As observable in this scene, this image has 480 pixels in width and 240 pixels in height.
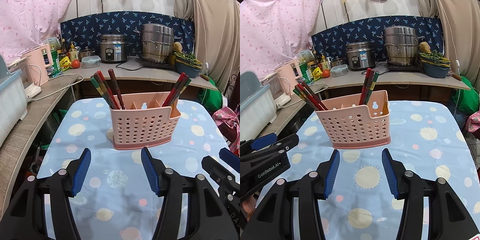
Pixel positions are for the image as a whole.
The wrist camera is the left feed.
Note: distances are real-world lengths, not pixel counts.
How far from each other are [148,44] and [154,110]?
0.731 metres

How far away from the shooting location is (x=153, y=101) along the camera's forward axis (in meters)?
0.297

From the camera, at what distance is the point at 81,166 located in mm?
89

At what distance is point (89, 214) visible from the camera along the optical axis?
0.185 m

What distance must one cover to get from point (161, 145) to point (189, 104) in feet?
1.058

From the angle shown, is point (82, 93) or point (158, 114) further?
point (82, 93)

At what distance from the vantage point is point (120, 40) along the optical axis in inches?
29.83

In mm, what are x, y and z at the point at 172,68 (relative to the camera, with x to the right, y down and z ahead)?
(435, -420, 785)

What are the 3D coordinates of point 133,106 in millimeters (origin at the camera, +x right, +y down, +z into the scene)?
(34, -34, 291)

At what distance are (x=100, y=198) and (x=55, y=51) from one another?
0.882 meters

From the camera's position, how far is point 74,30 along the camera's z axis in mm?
848

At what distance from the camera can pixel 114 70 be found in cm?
74.3

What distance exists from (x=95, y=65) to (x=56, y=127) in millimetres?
548

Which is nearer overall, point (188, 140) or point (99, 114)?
point (188, 140)

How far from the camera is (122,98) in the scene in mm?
279

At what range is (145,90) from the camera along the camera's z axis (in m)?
0.804

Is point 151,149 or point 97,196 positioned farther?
point 151,149
